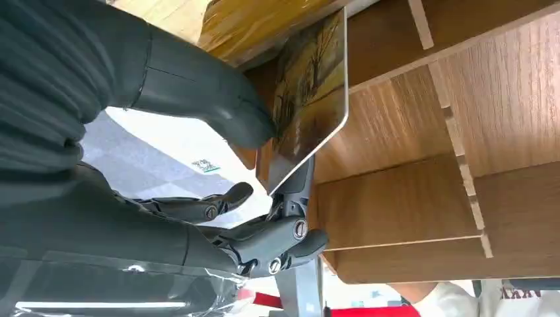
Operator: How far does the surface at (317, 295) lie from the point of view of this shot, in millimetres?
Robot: about 1391 millimetres
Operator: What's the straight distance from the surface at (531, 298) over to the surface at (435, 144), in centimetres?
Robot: about 63.5 centimetres
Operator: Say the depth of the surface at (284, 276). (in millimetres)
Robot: about 1282 millimetres
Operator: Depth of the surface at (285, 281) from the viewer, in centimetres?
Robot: about 127.2 centimetres
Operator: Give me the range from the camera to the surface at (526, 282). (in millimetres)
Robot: about 327 millimetres
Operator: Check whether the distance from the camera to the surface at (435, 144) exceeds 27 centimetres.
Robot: no
